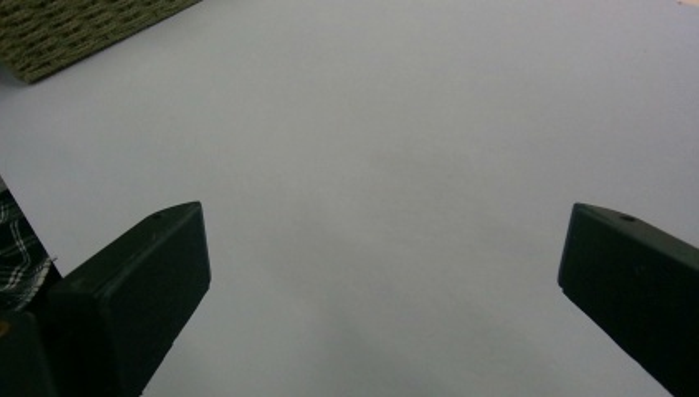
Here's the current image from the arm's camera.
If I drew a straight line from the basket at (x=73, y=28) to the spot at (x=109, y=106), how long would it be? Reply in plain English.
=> Measured in 3D, the distance from the basket at (x=73, y=28) to the spot at (x=109, y=106) is 3.9 inches.
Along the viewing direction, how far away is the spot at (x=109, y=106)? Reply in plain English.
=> The spot at (x=109, y=106) is at a depth of 12.0 inches.
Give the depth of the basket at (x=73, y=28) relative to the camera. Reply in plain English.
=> The basket at (x=73, y=28) is at a depth of 13.1 inches.
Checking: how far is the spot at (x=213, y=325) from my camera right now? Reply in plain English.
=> The photo places the spot at (x=213, y=325) at a depth of 7.5 inches.
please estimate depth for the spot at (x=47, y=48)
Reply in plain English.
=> The distance between the camera and the spot at (x=47, y=48) comes out to 12.8 inches.
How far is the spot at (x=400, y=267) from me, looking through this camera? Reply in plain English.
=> The spot at (x=400, y=267) is at a depth of 7.8 inches.
